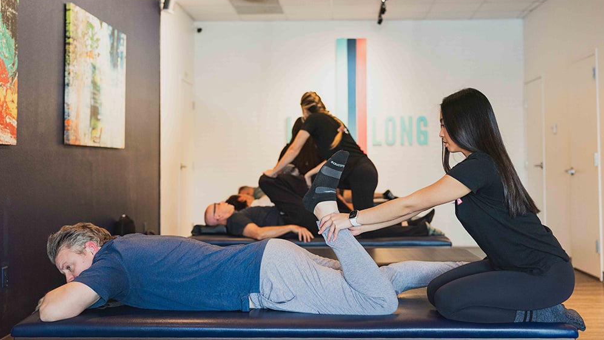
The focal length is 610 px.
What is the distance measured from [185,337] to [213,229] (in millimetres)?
2430

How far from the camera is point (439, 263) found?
2623 millimetres

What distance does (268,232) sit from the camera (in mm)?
4242

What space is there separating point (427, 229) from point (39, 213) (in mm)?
2694

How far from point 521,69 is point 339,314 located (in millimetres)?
6621

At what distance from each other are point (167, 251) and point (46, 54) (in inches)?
88.3

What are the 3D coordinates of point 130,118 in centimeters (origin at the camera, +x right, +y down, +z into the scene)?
(-156, -47, 555)

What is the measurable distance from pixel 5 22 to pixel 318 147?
7.72 ft

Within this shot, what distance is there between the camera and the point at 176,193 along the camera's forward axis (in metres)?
7.30

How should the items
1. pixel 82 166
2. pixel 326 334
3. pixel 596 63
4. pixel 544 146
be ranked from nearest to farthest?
1. pixel 326 334
2. pixel 82 166
3. pixel 596 63
4. pixel 544 146

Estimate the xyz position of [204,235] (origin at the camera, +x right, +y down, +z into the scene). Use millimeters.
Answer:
(-700, 473, 4405)

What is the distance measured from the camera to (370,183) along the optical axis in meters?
4.53

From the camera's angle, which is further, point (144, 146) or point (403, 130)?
point (403, 130)

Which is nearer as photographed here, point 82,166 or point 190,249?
point 190,249

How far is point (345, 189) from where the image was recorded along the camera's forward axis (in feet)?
15.5

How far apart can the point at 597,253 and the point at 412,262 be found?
352 cm

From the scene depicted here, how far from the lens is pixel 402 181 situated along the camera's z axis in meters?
8.05

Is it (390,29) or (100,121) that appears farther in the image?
(390,29)

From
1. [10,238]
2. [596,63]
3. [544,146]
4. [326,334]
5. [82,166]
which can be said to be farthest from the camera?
[544,146]

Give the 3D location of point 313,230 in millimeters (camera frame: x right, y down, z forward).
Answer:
(86, 439, 4462)

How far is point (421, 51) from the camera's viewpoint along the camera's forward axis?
26.6ft

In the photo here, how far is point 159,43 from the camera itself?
253 inches

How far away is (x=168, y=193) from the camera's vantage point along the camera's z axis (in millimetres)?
6832
